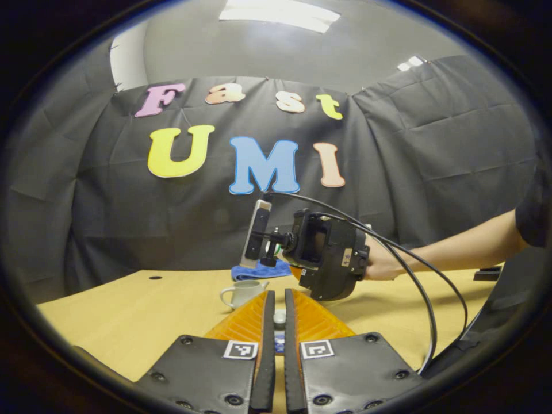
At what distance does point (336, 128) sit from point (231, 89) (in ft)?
2.501

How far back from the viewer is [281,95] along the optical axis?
3.406ft

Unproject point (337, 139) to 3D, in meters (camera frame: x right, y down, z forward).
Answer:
(0.391, -0.498, 1.077)

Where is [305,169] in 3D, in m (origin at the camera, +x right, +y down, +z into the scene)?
(0.158, -0.235, 0.991)

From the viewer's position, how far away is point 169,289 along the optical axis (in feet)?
1.595

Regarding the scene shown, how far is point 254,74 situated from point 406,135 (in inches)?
46.50

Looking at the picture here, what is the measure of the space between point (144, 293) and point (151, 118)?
1.058 meters

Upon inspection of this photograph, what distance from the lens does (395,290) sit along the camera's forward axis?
1.143 feet

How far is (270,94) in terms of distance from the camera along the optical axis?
1.017m

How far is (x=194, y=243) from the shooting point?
803mm

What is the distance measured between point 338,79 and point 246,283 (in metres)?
1.817

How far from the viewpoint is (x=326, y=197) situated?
1.004m

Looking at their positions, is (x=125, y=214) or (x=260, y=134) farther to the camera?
(x=260, y=134)

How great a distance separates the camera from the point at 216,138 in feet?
2.903

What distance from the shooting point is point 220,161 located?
0.873m

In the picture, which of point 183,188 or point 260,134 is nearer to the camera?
point 183,188

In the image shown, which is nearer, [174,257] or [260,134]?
[174,257]
